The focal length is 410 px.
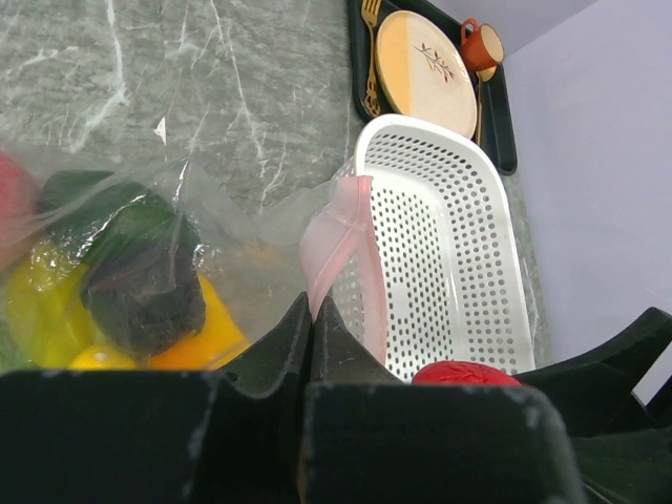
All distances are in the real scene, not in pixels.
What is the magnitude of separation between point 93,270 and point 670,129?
737mm

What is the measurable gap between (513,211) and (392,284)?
0.337 metres

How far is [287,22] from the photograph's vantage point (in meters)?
0.459

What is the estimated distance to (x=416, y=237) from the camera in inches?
20.09

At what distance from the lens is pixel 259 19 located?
437 mm

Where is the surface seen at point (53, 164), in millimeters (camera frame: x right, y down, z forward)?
(-205, -66, 296)

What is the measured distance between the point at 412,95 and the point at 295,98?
19.1 cm

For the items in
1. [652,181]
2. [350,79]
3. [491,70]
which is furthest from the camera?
[491,70]

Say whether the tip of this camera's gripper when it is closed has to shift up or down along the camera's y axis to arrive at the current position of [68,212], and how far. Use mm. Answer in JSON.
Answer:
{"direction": "up", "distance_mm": 46}

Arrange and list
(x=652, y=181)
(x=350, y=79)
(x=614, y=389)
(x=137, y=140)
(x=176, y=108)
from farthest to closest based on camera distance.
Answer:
(x=652, y=181) > (x=350, y=79) > (x=176, y=108) > (x=137, y=140) > (x=614, y=389)

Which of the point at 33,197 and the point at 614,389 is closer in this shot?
the point at 614,389

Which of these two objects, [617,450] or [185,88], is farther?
[185,88]

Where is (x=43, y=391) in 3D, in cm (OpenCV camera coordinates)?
(-2.4, 1.1, 3.3)

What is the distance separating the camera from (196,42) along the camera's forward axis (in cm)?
38.6

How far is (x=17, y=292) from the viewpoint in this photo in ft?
0.801

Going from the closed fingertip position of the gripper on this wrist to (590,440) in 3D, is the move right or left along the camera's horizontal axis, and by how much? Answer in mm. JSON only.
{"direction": "right", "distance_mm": 131}

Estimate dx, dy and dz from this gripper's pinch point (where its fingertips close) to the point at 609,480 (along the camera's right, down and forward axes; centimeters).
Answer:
(13.5, 8.8, 4.1)

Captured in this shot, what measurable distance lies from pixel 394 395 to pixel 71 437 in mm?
25

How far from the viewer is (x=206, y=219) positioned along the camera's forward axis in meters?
0.348

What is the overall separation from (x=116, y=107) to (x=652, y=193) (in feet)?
2.302

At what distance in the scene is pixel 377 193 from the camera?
486 mm

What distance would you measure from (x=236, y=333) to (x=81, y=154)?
183 millimetres

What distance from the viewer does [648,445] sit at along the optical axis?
0.187 metres

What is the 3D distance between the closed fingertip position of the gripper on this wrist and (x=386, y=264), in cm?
33.0

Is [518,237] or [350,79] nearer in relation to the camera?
[350,79]

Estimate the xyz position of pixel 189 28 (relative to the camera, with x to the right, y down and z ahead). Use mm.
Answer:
(-137, -213, 384)

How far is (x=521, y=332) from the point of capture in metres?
0.453
